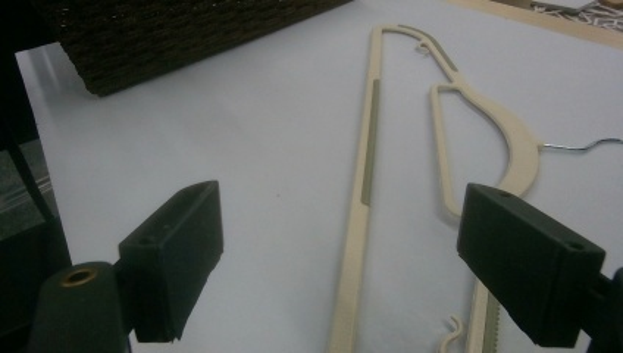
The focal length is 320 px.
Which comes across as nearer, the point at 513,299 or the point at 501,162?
the point at 513,299

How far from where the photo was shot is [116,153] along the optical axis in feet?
0.894

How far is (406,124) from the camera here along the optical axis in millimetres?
264

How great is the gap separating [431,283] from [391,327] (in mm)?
33

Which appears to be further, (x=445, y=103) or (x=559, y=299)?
(x=445, y=103)

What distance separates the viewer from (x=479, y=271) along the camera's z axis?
89 mm

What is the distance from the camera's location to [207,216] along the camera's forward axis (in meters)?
0.088

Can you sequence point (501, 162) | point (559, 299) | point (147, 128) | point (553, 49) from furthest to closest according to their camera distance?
1. point (553, 49)
2. point (147, 128)
3. point (501, 162)
4. point (559, 299)

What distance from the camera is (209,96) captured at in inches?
12.58

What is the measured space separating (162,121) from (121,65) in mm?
92

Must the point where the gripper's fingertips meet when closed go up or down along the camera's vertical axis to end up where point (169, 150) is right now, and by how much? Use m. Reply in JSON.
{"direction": "up", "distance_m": 0.031}

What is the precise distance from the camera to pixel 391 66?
32.8 centimetres

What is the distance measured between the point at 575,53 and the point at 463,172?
0.215 meters

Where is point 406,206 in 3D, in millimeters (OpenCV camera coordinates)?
(63, 19, 209)

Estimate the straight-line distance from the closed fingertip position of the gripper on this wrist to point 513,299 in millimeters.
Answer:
58

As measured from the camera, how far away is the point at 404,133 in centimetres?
25.7

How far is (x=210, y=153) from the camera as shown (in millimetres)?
262

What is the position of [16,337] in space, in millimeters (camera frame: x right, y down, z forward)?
(-232, 126, 252)

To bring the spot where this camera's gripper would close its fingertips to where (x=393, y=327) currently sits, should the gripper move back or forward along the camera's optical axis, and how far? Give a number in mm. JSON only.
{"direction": "forward", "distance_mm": 48}

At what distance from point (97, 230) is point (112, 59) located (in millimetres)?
194

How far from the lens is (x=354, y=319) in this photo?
0.537ft

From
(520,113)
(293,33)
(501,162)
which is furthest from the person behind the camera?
(293,33)

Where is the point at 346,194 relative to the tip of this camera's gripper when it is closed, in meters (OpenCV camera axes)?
(0.016, 0.003, 0.108)

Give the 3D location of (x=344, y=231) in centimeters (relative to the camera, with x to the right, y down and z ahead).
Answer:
(2.2, 3.4, 20.1)

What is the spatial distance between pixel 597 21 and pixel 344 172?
224.2 centimetres

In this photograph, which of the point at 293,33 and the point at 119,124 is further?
the point at 293,33

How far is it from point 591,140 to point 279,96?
254mm
